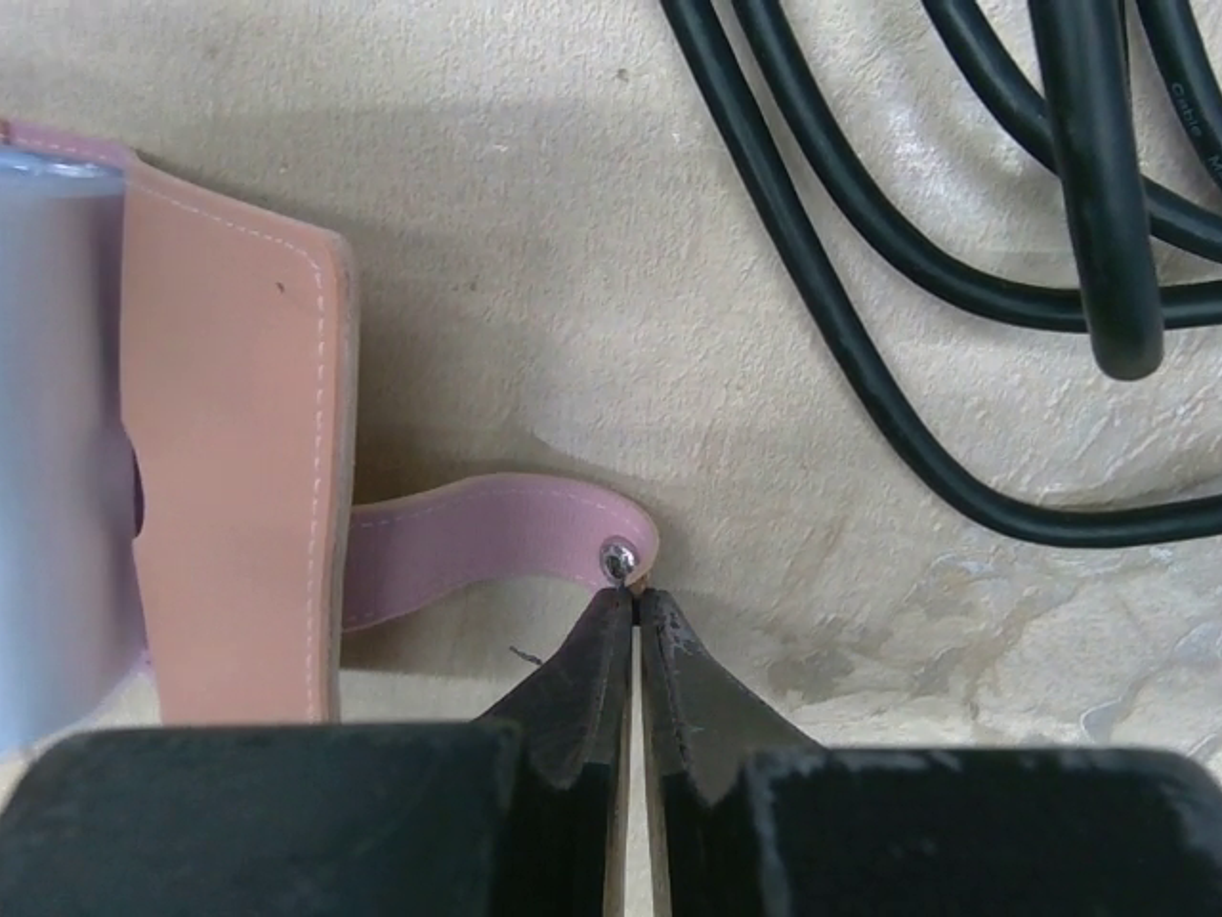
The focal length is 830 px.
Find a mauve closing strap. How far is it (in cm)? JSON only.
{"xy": [501, 526], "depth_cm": 15.2}
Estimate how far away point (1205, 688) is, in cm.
15.0
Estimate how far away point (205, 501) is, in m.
0.123
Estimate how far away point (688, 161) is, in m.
0.132
